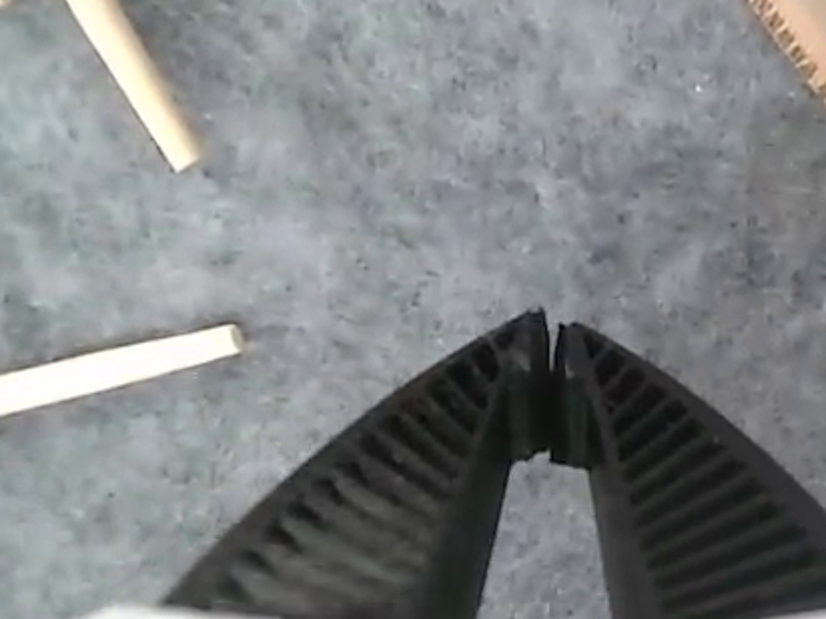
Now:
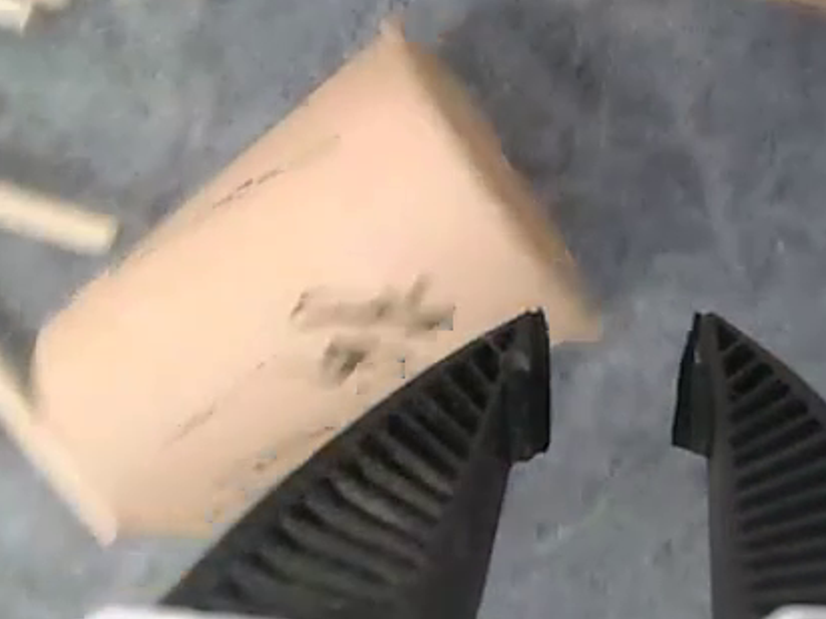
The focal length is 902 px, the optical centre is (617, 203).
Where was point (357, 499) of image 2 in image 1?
on the gripper
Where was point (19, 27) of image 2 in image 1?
out of view
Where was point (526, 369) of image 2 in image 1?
on the gripper
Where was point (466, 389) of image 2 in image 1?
on the gripper
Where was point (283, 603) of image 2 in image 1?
on the gripper
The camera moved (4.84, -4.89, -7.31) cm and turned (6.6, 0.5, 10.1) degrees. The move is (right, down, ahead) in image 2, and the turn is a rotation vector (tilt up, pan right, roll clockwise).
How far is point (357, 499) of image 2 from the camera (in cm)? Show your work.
Match in image 1: it moves with the camera, so can't triangulate
Estimated depth ≈ 9.2 cm
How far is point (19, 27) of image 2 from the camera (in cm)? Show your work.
Match in image 1: out of view, so can't triangulate
Estimated depth ≈ 20.4 cm
